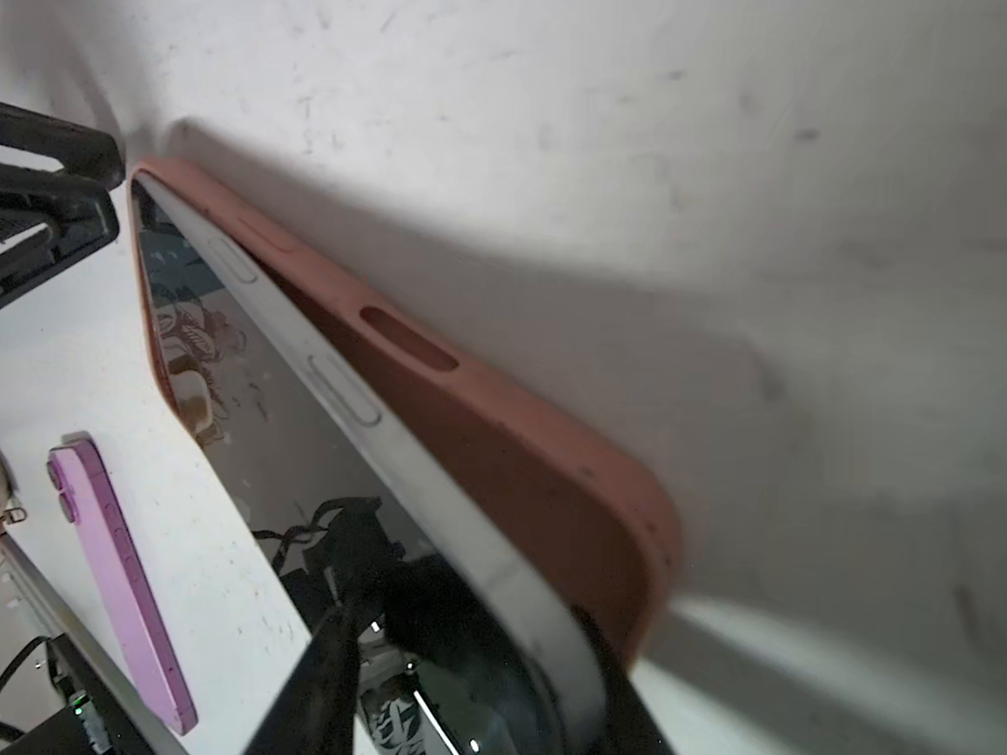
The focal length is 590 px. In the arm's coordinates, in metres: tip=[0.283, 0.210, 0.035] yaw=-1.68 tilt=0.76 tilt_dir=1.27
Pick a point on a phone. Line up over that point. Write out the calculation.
Phone: pixel (78, 475)
Where the gripper would land: (449, 636)
Offset right in the image ≈ -0.251 m
Offset up in the image ≈ -0.092 m, after correcting for the viewing angle (in raw pixels, the point is above the landing spot)
Image right, in the arm's axes = (cos(yaw), sin(yaw)) = (cos(-1.68), sin(-1.68)) = (-0.109, -0.994)
Image up, in the arm's axes = (-sin(yaw), cos(yaw)) = (0.994, -0.109)
Move = offset right * image right + offset up * image up = -0.251 * (-0.109, -0.994) + (-0.092) * (0.994, -0.109) = (-0.064, 0.260) m
Goal = tip + move = (0.283, 0.210) + (-0.064, 0.260) = (0.219, 0.470) m
Length of the move = sqrt((-0.064)^2 + 0.260^2) = 0.268 m
Lined up before the move (within 0.02 m)? 0.268 >= 0.02, so no
